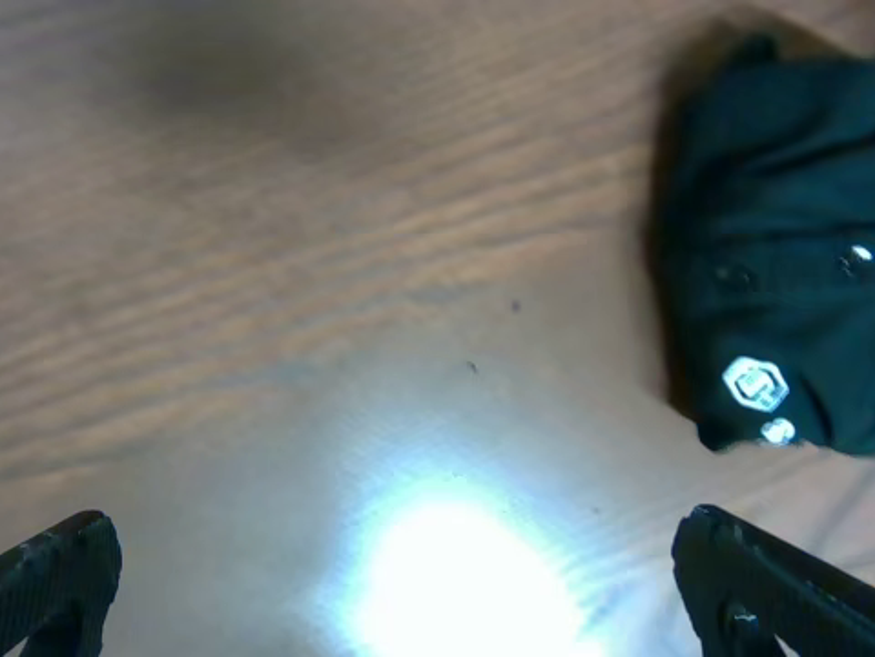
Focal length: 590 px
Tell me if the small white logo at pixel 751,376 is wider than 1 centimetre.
Yes
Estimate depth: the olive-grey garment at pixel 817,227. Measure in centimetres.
It's about 26.1 centimetres away.
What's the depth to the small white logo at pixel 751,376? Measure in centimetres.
Roughly 26.7 centimetres.
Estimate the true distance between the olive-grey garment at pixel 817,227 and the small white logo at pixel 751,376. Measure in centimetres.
Around 7.2 centimetres.
